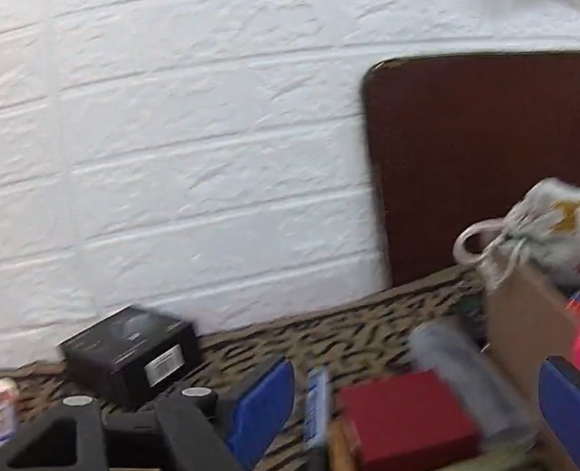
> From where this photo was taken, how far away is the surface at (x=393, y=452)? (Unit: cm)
24 cm.
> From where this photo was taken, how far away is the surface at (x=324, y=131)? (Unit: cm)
49 cm.
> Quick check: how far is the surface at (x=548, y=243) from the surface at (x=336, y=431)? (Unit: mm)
155 mm.
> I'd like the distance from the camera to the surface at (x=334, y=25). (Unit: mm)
474 mm.
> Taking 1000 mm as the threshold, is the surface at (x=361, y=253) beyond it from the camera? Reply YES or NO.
NO.
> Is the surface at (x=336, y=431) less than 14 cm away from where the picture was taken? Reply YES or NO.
NO.
